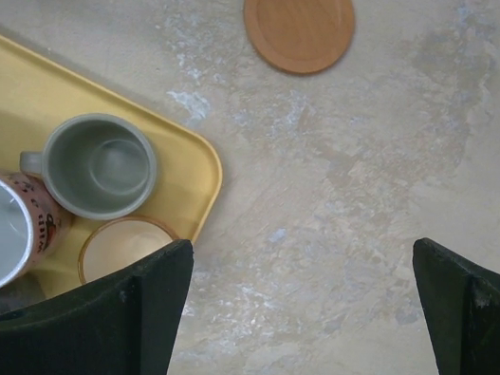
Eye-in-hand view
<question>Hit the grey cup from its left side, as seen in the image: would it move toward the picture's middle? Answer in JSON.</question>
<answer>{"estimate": "yes"}</answer>
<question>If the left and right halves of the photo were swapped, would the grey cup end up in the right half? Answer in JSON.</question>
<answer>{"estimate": "yes"}</answer>
